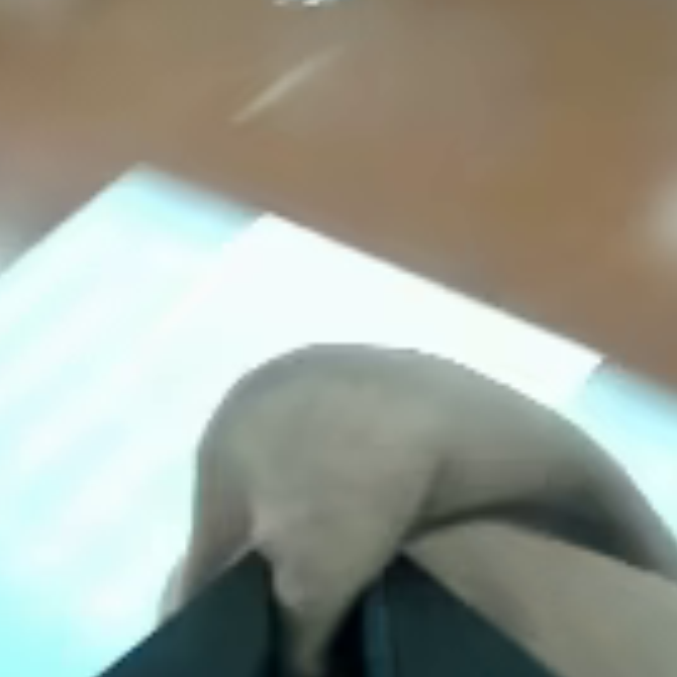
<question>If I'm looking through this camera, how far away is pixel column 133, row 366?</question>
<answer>0.904 meters.</answer>
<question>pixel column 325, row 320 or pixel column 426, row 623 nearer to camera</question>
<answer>Pixel column 426, row 623.</answer>
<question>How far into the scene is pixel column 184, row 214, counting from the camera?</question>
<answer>1.027 meters.</answer>
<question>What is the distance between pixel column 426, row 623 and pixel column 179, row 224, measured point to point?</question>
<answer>0.884 meters.</answer>
